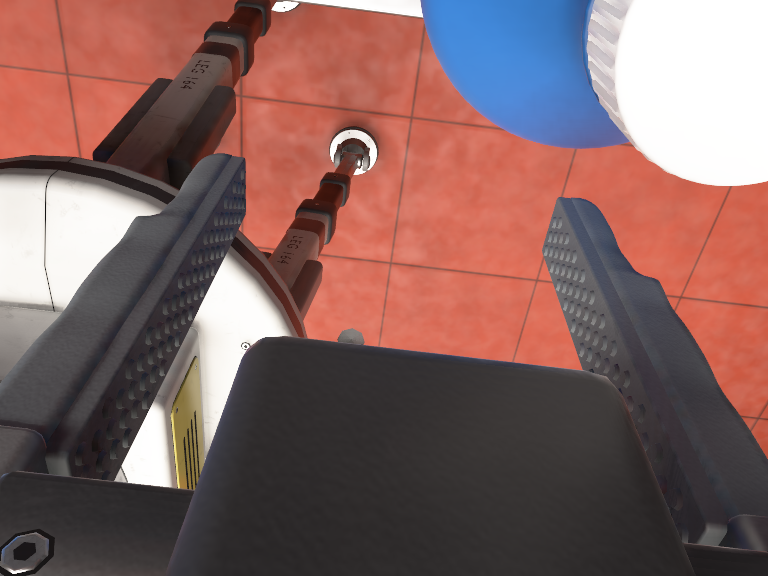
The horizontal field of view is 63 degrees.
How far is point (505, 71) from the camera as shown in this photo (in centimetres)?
13.6

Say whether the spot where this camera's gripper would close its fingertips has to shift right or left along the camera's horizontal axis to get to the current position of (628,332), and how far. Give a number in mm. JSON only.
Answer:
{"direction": "right", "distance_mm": 41}

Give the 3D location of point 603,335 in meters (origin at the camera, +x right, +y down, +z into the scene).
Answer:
(0.043, 0.009, 0.122)

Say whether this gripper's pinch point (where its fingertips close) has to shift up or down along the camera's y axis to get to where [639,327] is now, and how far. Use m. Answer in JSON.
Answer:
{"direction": "down", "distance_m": 0.029}

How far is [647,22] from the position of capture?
7.7 centimetres

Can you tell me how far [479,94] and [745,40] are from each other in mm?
78

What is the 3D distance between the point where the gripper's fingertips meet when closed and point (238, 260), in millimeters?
282

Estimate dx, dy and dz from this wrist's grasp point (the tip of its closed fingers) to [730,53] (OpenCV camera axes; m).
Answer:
(0.039, -0.007, -0.089)

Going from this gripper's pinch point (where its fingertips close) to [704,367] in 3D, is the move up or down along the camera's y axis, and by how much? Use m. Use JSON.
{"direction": "down", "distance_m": 0.036}

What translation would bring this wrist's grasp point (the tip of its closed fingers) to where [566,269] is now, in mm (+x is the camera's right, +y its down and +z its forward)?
(39, 18, -20)

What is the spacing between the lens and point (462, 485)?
4.0 cm

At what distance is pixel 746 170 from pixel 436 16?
0.083 metres

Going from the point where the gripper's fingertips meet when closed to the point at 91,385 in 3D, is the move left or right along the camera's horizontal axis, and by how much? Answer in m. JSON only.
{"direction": "left", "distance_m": 0.045}

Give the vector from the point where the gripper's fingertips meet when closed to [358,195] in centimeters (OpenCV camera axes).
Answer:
(-5.7, -17.1, 114.5)

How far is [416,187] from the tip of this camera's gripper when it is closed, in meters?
1.147

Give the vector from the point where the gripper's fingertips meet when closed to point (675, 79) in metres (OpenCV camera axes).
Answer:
(0.033, -0.005, -0.087)

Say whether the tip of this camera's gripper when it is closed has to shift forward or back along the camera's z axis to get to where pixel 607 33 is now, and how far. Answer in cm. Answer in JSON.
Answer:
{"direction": "back", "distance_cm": 8.3}

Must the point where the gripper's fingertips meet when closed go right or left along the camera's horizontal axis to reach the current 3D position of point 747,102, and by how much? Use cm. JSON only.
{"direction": "right", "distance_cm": 4.3}

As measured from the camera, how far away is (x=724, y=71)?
0.262ft
